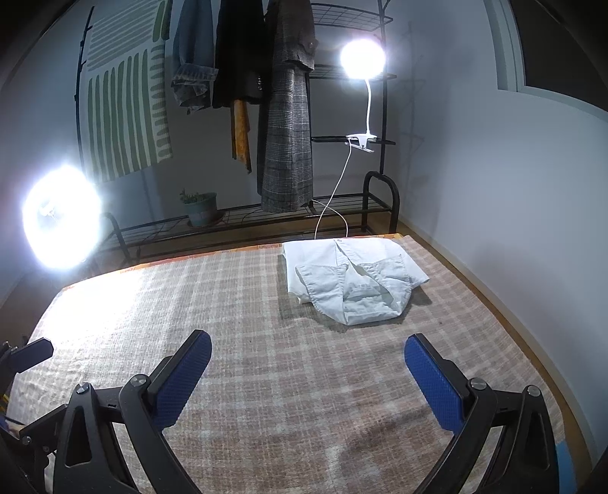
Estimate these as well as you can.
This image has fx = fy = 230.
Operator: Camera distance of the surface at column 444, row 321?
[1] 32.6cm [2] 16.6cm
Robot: 1
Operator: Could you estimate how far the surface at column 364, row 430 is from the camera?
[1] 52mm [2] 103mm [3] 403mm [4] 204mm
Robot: 4
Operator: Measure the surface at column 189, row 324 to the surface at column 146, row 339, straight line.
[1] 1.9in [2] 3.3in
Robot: 2
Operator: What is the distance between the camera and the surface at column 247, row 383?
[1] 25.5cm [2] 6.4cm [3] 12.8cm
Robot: 1
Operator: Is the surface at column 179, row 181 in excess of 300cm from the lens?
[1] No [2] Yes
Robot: 1
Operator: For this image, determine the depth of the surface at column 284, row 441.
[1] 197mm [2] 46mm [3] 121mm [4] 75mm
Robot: 1
